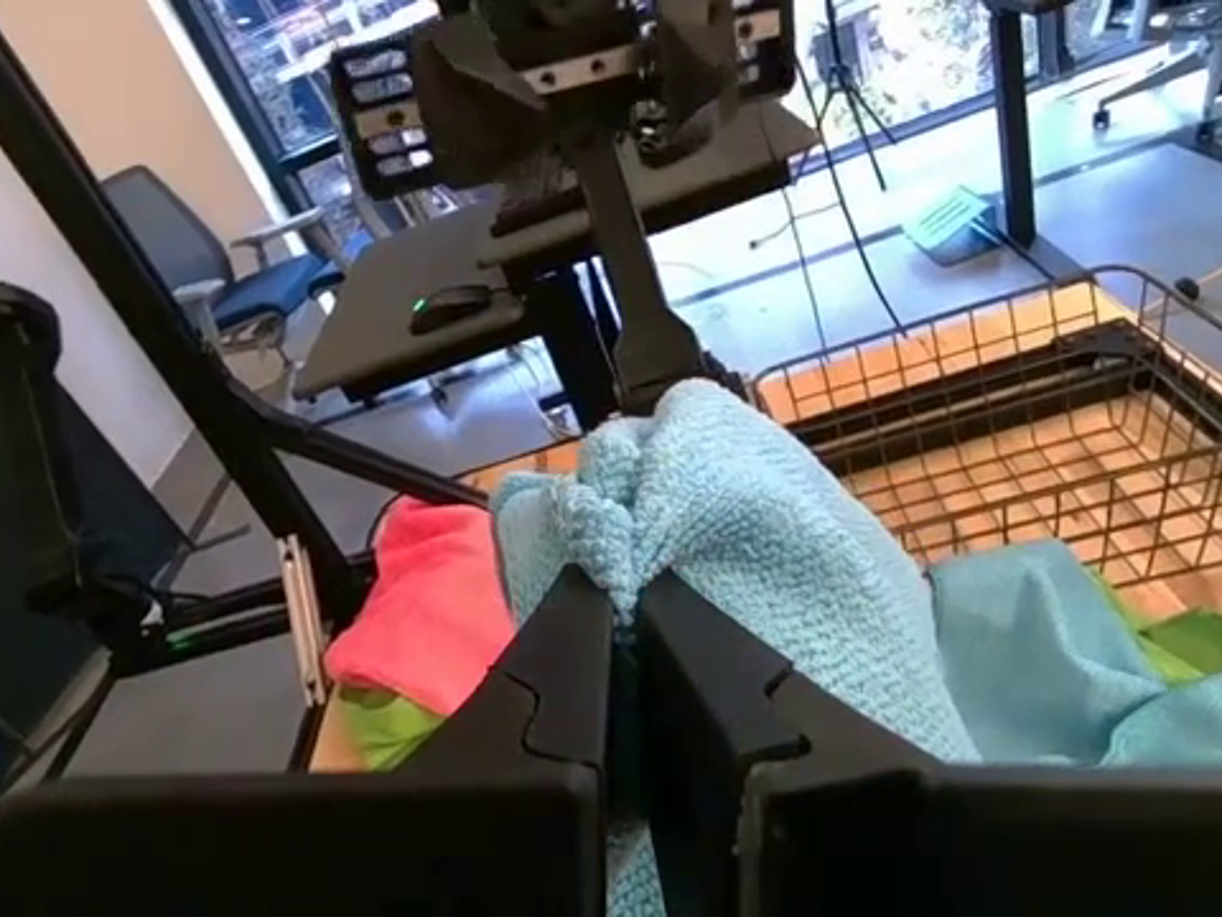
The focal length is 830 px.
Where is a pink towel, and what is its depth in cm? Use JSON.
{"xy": [423, 640], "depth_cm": 63.0}
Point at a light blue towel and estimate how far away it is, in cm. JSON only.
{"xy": [1001, 676], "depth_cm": 44.0}
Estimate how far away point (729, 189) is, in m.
1.044
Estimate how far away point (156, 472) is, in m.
3.373
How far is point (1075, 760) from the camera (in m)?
0.418
